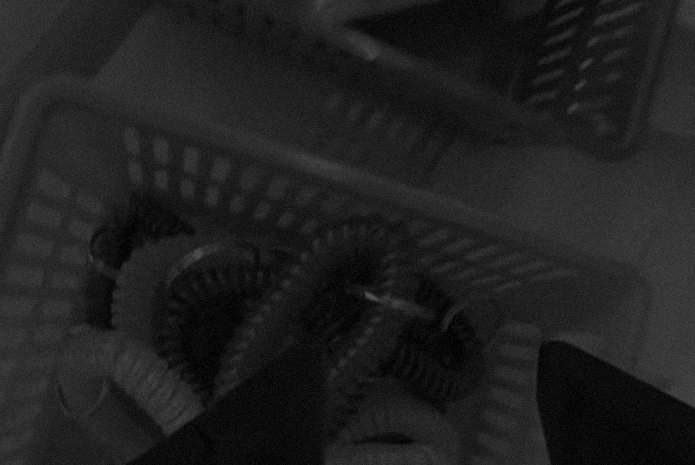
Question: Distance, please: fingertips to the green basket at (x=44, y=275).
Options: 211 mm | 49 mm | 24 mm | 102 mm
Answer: 102 mm

